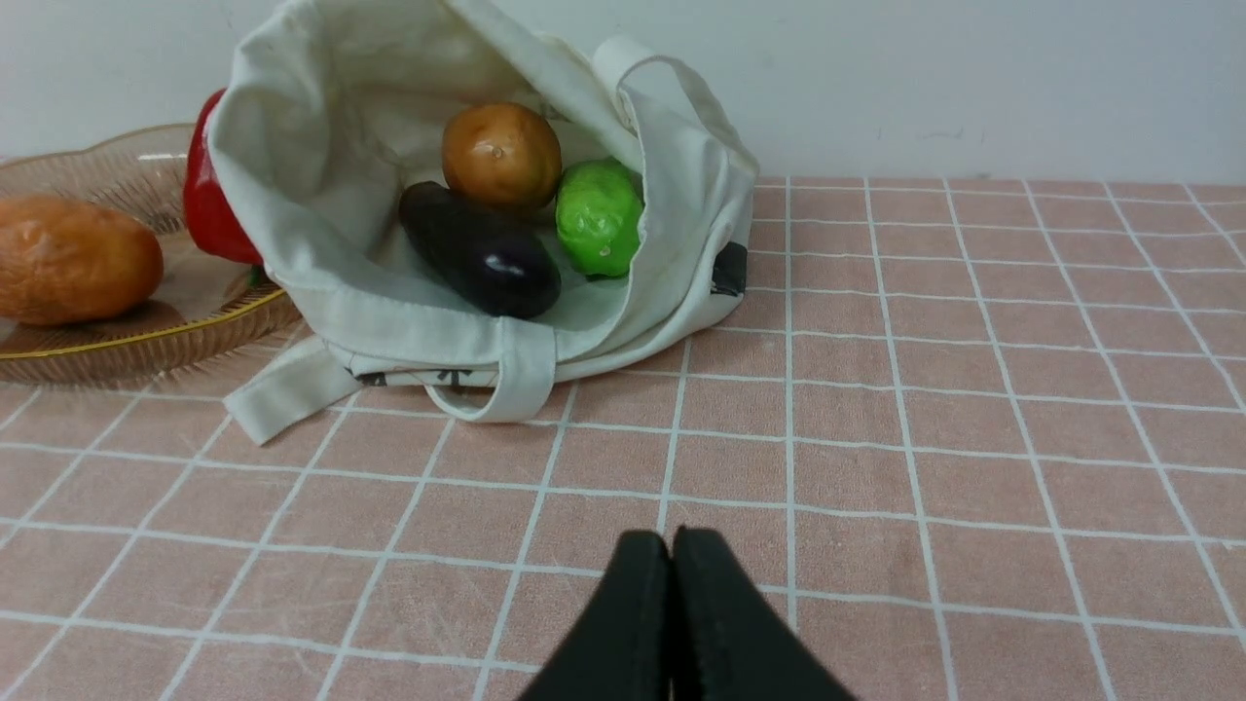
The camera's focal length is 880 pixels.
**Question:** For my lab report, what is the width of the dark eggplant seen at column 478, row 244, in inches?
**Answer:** About 1.6 inches across.

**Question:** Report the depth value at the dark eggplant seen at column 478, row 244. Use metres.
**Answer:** I'd say 0.378 metres.

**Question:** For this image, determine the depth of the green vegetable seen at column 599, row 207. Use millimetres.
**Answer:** It's about 409 millimetres away.

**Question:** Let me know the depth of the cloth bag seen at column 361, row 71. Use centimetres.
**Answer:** Roughly 41.4 centimetres.

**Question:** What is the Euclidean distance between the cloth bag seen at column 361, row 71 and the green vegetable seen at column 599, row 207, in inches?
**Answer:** Around 5.1 inches, point to point.

